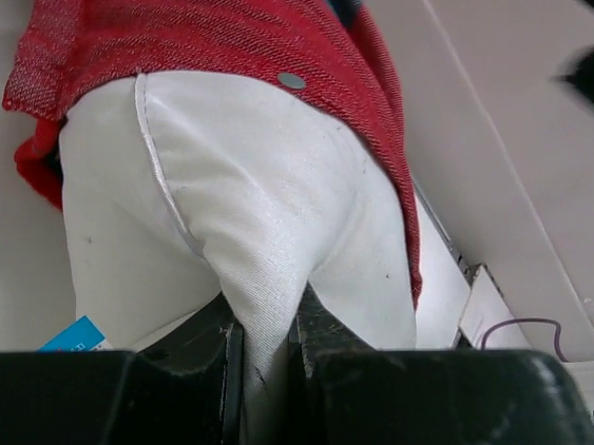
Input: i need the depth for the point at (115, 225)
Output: 14.8 cm
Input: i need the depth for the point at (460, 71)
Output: 68.5 cm
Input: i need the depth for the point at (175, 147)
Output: 13.7 cm
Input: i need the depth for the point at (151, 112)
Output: 14.4 cm
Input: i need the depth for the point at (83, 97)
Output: 16.3 cm
